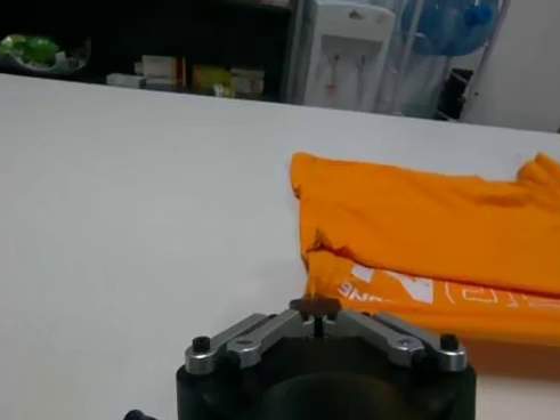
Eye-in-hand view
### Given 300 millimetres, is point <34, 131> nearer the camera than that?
nope

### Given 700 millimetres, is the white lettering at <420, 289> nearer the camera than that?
yep

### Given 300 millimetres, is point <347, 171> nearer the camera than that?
nope

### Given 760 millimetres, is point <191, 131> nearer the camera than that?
yep

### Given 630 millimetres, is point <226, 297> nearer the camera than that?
yep

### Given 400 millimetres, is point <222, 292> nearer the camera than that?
yep

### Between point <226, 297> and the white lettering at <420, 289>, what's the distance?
about 153 millimetres

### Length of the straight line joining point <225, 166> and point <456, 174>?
about 302 millimetres

